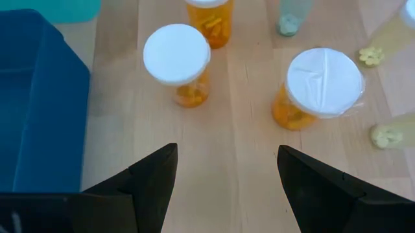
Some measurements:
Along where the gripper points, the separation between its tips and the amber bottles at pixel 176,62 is 5 centimeters.
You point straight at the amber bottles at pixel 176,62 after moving 3 centimeters to the left and 4 centimeters up.
